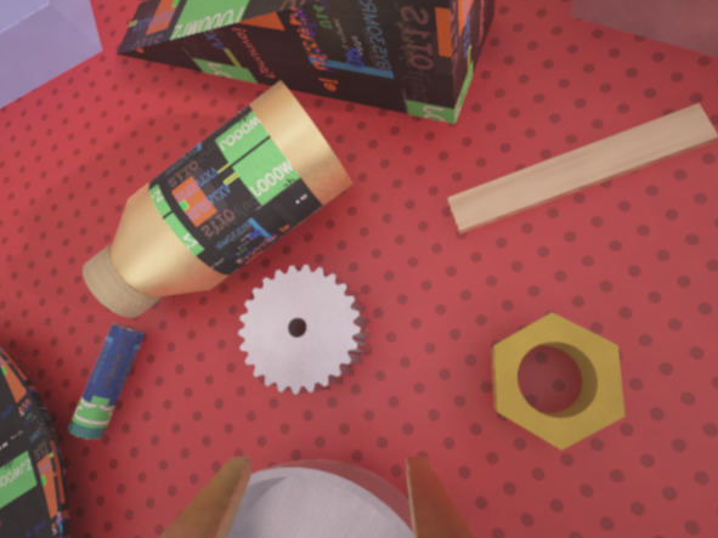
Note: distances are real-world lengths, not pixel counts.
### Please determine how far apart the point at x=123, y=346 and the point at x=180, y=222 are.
7.3 cm

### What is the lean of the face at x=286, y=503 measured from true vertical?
90°

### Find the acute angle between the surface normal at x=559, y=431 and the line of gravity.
0°

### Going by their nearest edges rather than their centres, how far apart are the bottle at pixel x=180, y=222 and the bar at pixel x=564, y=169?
4.0 cm

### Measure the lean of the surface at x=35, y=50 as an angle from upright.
0°

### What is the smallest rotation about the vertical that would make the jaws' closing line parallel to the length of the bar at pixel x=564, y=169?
16°

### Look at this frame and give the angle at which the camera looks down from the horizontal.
71°

